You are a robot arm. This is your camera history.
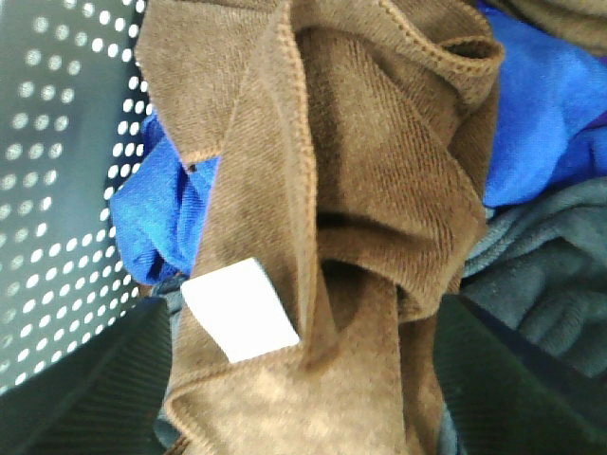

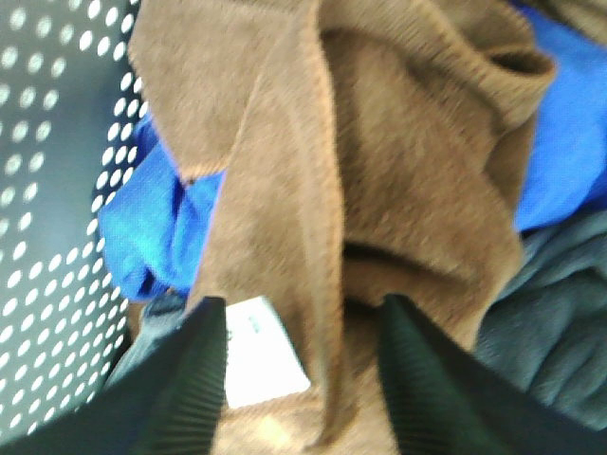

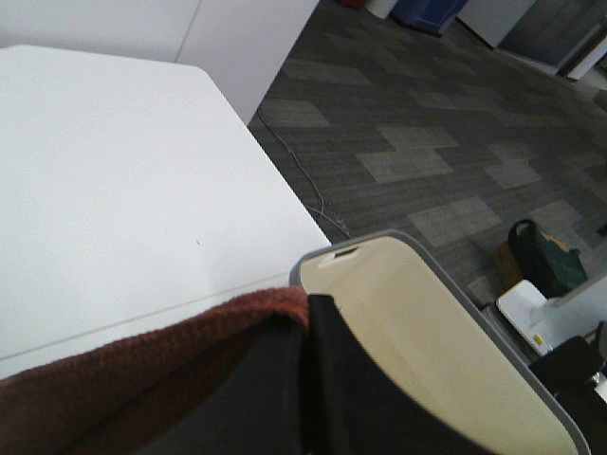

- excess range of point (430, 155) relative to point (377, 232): 271.8 cm.
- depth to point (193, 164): 88.1 cm.
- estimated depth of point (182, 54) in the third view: 115.4 cm.
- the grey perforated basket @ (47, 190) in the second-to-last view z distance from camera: 16.1 cm.
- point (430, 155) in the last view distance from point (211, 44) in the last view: 245.4 cm.
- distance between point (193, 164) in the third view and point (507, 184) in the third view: 334.2 cm.
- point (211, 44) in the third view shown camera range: 118.5 cm.
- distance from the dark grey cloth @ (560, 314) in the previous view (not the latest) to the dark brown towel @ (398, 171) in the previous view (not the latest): 10.0 cm.
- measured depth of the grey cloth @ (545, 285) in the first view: 19.3 cm.
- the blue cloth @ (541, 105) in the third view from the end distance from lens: 18.5 cm.
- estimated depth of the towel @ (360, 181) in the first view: 15.1 cm.
